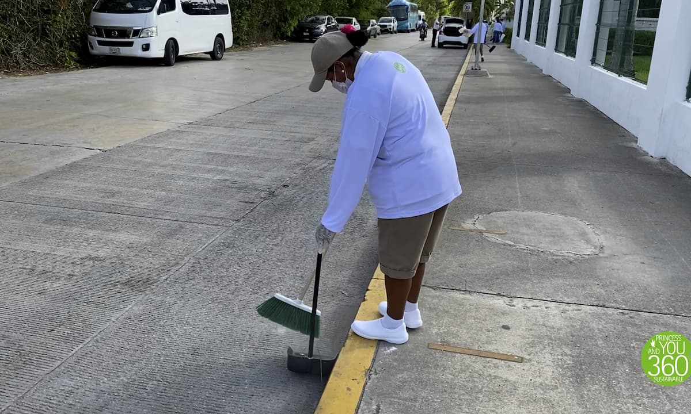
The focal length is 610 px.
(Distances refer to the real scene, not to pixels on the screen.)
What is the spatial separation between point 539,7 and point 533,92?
33.9 feet

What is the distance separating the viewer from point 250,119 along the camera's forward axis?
9625 mm

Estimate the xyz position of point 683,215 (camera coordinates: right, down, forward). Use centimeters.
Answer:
(301, 7, 539)

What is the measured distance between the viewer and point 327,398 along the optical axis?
2752mm

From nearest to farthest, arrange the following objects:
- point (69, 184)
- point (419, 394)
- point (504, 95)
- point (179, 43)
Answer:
point (419, 394)
point (69, 184)
point (504, 95)
point (179, 43)

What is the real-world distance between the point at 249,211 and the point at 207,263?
1.18m

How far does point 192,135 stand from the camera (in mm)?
8273

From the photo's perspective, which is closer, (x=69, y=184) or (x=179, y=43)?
(x=69, y=184)

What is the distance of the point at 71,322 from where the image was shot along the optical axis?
3.48 m

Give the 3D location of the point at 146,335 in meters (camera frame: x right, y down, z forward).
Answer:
(-1.11, 0.72, 3.38)

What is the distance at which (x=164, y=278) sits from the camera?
4082 mm

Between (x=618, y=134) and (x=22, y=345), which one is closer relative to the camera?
(x=22, y=345)

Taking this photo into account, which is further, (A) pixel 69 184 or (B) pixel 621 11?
(B) pixel 621 11

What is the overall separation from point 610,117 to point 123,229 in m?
8.51

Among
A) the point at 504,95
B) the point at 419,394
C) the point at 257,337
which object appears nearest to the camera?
the point at 419,394

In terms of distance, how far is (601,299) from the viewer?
3.75m

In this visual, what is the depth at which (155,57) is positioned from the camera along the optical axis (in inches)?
648

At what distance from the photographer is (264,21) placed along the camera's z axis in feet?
101

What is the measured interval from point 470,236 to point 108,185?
3548mm

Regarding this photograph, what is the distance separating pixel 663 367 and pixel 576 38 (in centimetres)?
1302

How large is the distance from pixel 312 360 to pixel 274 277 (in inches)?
46.2

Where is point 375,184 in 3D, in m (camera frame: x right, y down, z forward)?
(0.14, -0.11, 2.85)

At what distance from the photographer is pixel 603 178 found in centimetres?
657
